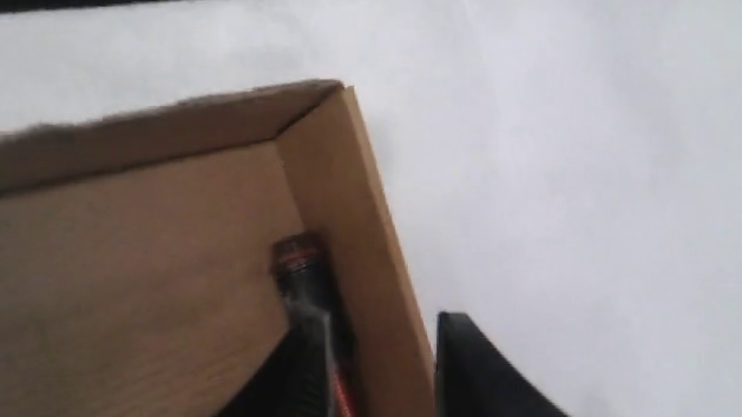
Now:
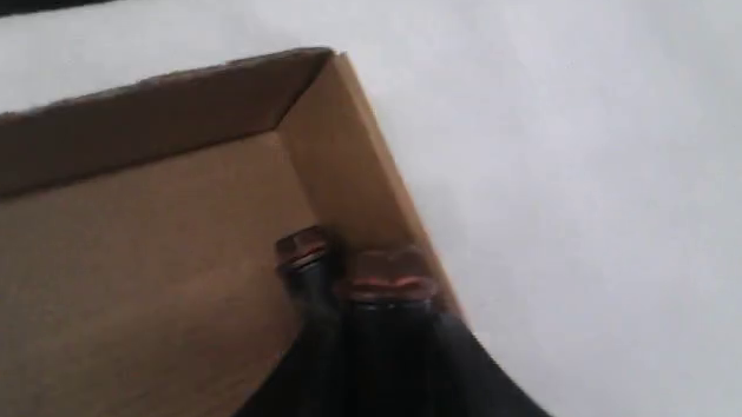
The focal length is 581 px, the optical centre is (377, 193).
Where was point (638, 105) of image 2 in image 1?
[598, 144]
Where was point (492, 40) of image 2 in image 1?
[476, 73]
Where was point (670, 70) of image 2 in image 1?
[628, 113]
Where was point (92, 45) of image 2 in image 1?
[110, 48]
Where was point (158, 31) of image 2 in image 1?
[174, 40]
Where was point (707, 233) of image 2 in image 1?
[645, 266]
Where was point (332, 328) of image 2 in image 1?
on the gripper
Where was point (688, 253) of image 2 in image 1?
[627, 283]
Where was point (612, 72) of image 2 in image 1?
[578, 112]
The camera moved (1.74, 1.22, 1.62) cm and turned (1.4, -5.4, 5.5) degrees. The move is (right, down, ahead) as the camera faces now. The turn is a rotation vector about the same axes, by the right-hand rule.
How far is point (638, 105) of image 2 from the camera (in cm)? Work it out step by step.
Match in image 1: (598, 144)
Lens distortion: small
With the camera's turn undone = (598, 144) rotated by (-1.4, 5.4, -5.5) degrees = (657, 132)
Parallax in y = 132 − 105 = 27 px
Pixels from centre = 132 − 193 = -61 px
Depth = (focal length × move down − pixels from centre × move ahead) ÷ parallax = (581 × 1.22 − (-61) × 1.62) ÷ 27 = (708.82 − (-98.82)) ÷ 27 = 807.64 ÷ 27 = 29.9 cm
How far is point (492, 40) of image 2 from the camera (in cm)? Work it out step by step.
Match in image 1: (476, 73)
Lens distortion: small
With the camera's turn undone = (476, 73) rotated by (-1.4, 5.4, -5.5) degrees = (521, 74)
Parallax in y = 74 − 40 = 34 px
Pixels from centre = 74 − 193 = -119 px
Depth = (focal length × move down − pixels from centre × move ahead) ÷ parallax = (581 × 1.22 − (-119) × 1.62) ÷ 34 = (708.82 − (-192.78)) ÷ 34 = 901.6 ÷ 34 = 26.5 cm
